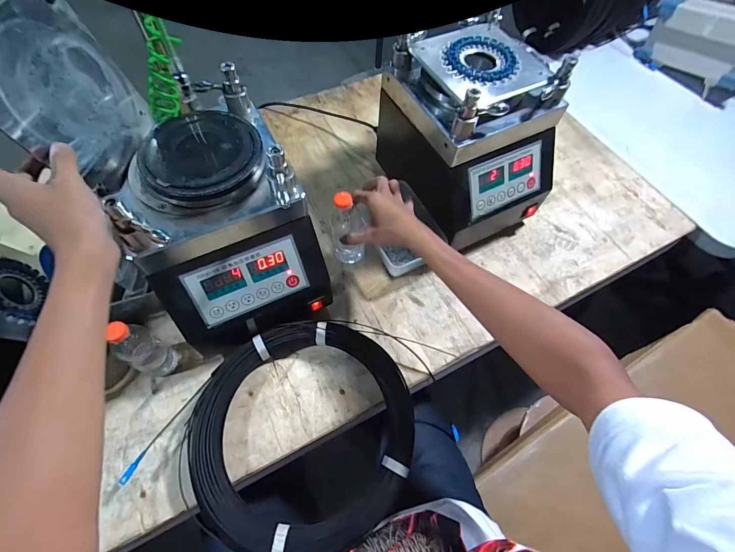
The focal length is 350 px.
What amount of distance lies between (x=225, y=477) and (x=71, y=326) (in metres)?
0.315

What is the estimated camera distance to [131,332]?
0.477 metres

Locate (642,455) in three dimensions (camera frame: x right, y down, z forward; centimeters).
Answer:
(18.7, 12.2, 23.8)

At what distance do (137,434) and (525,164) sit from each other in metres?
0.752

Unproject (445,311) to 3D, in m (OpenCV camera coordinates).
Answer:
(0.143, 0.065, 0.638)

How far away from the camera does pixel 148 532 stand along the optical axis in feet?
1.547

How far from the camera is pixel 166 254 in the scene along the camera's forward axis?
0.423 m

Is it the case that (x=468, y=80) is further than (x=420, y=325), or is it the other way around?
(x=420, y=325)

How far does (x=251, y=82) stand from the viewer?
2.180 metres

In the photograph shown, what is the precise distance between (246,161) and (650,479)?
474 millimetres

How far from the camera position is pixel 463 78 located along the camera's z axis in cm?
51.5

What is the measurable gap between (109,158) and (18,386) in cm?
32.0

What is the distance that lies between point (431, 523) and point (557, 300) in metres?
0.437

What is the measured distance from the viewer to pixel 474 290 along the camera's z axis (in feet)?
1.388

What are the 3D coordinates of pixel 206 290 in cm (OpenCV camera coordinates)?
(-21.5, 2.0, 46.7)

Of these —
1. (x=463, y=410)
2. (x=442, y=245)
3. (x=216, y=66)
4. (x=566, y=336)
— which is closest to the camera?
(x=566, y=336)

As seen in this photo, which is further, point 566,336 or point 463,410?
point 463,410

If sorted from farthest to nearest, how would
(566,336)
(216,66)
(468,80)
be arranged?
(216,66) → (468,80) → (566,336)

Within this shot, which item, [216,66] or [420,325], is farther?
[216,66]

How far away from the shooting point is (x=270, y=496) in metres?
1.012

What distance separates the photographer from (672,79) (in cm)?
104.3

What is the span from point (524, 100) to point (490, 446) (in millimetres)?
1111

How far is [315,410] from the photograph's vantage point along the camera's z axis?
1.801 feet
